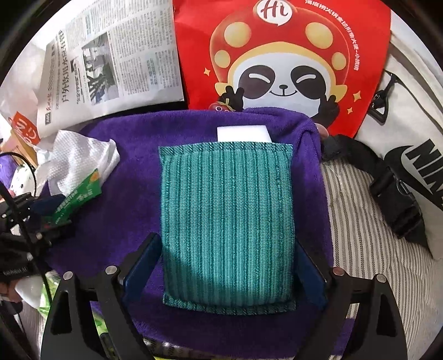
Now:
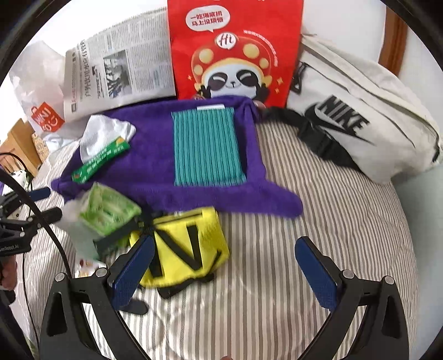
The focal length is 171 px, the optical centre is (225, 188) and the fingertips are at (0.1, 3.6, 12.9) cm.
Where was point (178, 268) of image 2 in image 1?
out of view
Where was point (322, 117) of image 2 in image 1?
[410, 169]
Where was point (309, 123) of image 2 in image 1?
[392, 176]
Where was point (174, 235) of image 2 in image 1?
out of view
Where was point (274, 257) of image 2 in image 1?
out of view
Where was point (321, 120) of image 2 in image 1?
[406, 175]
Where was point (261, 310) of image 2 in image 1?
out of view
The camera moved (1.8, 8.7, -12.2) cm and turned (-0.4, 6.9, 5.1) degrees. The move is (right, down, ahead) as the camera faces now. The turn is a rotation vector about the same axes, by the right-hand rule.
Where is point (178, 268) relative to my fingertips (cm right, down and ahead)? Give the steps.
Match in image 1: out of view, so can't triangulate
Estimated depth: about 15.4 cm
Right of the camera: about -4.7 cm
Down from the camera: about 8.1 cm
Offset = (right, down, depth) - fingertips = (-4.7, 8.1, 15.4) - (0.1, 3.6, 12.9) = (-4.8, 4.5, 2.5) cm
Would closing now pinch that exact spot? no
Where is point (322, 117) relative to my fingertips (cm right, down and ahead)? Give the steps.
Match in image 1: (410, 169)
Lens distortion: too large to triangulate
Estimated depth: about 24.7 cm
Right of the camera: about 17.3 cm
Down from the camera: about -12.6 cm
Offset = (right, down, depth) - fingertips = (17.3, -12.6, 24.7) - (0.1, 3.6, 12.9) = (17.2, -16.2, 11.8) cm
Would closing now pinch that exact spot? no
